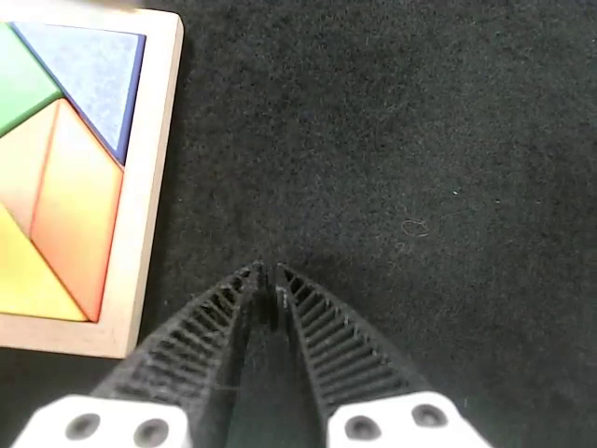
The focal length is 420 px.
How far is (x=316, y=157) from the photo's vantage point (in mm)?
162

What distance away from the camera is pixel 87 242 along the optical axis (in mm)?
143

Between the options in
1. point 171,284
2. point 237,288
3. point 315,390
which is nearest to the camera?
point 315,390

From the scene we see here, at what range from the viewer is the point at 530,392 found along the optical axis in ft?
0.494

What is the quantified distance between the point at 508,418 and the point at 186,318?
120 mm

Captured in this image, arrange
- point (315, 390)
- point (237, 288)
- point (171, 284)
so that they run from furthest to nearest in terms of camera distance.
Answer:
point (171, 284) → point (237, 288) → point (315, 390)

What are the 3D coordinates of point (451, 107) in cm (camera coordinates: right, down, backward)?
(6.1, -4.2, -16.3)

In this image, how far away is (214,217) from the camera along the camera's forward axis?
0.511 feet

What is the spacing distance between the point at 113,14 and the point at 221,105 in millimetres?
53

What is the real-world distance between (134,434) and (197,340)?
0.090 ft

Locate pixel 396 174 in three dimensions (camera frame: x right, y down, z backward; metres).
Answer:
(0.039, -0.017, -0.162)

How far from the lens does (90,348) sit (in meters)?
0.139

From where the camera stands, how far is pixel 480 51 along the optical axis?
0.550 feet

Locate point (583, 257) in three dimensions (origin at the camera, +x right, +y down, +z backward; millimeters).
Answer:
(106, 14, -156)

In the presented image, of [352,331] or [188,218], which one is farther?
[188,218]

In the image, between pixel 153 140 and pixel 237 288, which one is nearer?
pixel 237 288

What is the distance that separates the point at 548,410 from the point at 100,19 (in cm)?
21.7

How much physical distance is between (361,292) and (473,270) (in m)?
0.043

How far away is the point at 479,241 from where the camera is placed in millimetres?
159

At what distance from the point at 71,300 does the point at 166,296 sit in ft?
0.098

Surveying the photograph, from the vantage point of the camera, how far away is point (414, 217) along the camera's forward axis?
15.9cm

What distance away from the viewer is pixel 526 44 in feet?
0.555

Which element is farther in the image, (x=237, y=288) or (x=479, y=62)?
(x=479, y=62)
